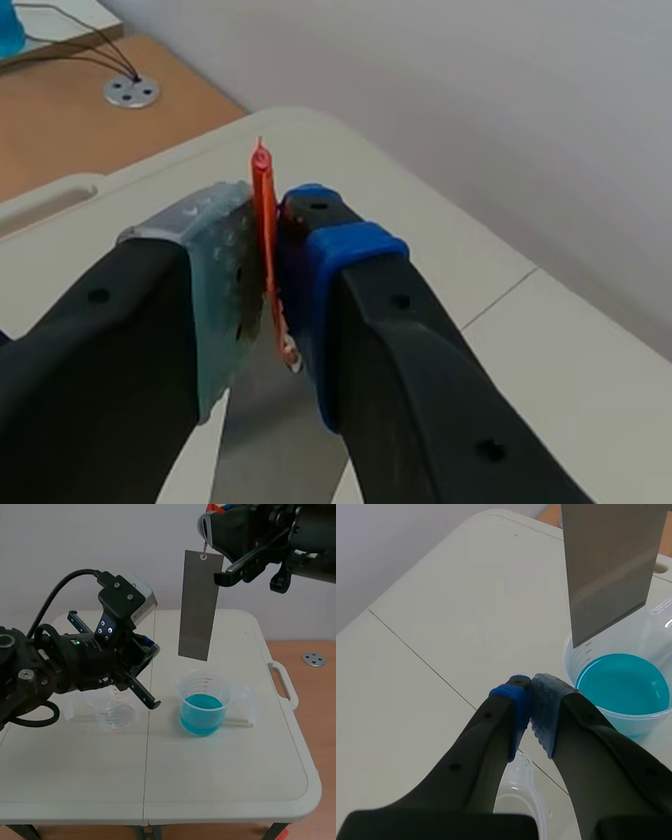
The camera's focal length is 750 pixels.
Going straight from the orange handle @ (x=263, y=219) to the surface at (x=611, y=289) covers 65.4 centimetres.
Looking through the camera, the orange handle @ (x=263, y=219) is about 12.5 centimetres away.
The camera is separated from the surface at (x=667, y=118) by 59.6 centimetres.
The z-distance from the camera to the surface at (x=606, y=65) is 61.5 centimetres.
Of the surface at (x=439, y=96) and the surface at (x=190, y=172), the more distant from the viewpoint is the surface at (x=439, y=96).
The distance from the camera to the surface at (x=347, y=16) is 79.8 centimetres.
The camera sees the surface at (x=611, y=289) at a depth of 71.7 centimetres.
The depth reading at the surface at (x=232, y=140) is 62.6 centimetres.
